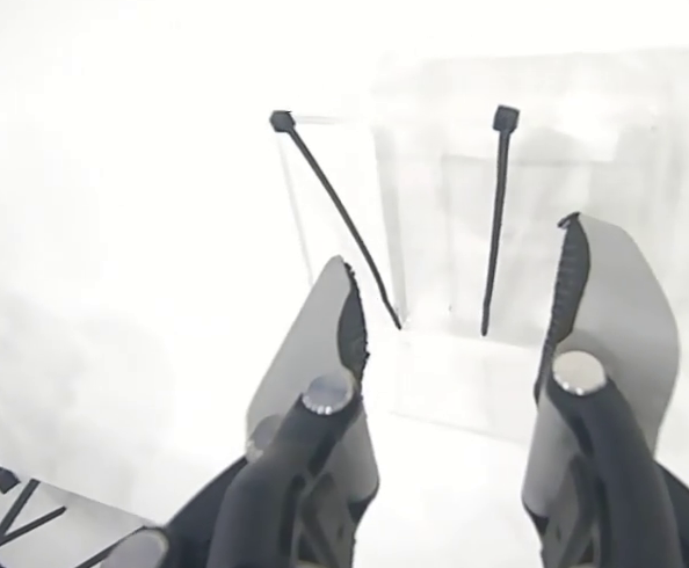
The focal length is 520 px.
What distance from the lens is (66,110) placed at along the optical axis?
236mm

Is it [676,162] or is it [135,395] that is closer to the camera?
[676,162]

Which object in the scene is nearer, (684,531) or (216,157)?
(684,531)

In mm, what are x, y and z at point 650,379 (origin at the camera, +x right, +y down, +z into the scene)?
(54, 17, 82)

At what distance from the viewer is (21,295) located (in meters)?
0.336

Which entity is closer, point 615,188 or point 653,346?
point 653,346

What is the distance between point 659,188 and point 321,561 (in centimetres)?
11.7

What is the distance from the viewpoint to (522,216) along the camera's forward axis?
5.89 inches

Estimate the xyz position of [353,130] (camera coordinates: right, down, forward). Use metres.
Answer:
(0.004, -0.049, 0.169)

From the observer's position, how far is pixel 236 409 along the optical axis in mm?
293

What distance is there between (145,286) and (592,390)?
23.7cm

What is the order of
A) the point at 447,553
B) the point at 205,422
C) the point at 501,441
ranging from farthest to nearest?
1. the point at 205,422
2. the point at 447,553
3. the point at 501,441

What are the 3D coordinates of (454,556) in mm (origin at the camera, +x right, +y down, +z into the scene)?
(55, 134, 254)

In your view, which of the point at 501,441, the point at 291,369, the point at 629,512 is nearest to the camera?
the point at 629,512

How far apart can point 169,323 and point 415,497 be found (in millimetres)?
145

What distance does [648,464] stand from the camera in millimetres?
66

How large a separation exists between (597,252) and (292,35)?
116 millimetres

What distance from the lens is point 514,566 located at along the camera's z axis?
233 mm

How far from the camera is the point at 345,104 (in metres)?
0.166

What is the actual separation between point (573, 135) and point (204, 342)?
20.4 cm

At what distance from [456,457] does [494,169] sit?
0.130 m

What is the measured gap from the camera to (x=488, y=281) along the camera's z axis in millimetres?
165

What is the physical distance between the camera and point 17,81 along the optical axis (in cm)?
24.1
